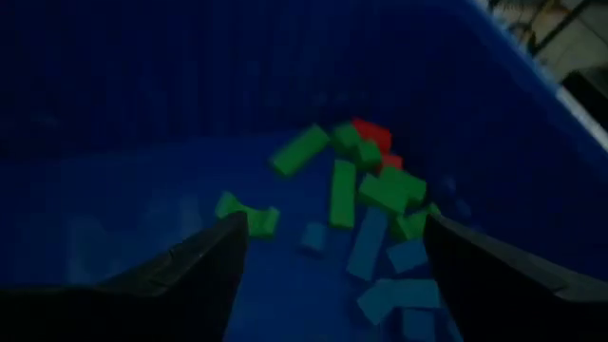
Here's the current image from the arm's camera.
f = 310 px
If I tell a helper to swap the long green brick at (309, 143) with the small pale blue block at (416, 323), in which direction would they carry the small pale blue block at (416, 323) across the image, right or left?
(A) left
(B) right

A

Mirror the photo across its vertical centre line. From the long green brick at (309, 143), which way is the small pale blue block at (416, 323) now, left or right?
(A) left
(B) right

A

